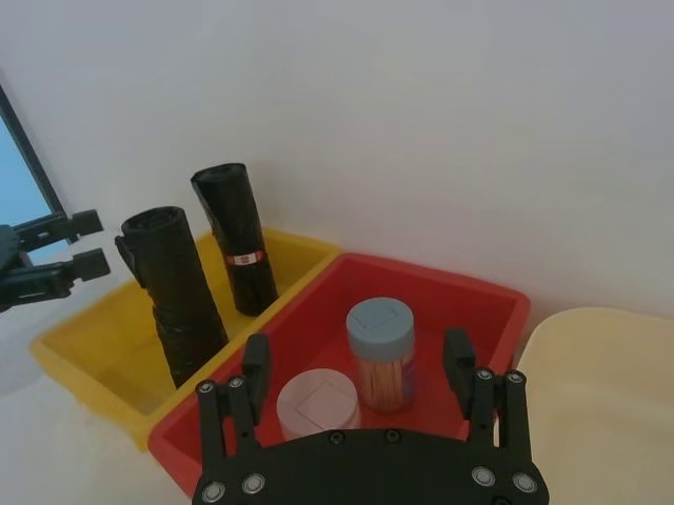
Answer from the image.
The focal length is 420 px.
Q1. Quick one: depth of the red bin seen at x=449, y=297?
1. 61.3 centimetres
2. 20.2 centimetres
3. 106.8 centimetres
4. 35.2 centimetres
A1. 4

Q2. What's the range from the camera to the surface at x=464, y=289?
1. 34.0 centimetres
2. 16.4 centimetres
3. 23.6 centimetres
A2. 1

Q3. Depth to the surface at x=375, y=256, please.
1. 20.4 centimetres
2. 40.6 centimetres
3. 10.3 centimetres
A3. 2

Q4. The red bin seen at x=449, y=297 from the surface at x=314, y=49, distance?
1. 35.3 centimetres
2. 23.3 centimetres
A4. 2

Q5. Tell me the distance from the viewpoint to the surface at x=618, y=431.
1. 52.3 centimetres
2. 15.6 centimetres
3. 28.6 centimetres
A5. 3

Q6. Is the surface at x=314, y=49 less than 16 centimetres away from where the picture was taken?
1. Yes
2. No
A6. 2

